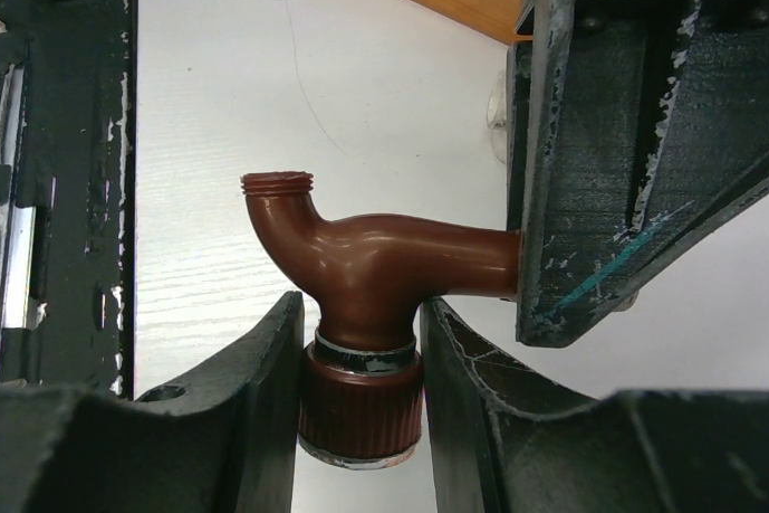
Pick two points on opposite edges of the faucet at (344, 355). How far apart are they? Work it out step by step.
Real size ≈ 6.5 cm
Edge pixels: (316, 456), (384, 215)
Size in pixels = √((384 - 316)² + (456 - 215)²) = 250 px
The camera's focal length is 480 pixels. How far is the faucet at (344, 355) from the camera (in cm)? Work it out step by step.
Distance from the camera = focal length × real size / size in pixels = 480 × 6.5 / 250 = 12.5 cm
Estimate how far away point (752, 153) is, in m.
0.099
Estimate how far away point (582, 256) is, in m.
0.110
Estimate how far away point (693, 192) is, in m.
0.103
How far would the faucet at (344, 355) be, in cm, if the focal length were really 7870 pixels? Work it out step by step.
Distance from the camera = focal length × real size / size in pixels = 7870 × 6.5 / 250 = 204.6 cm
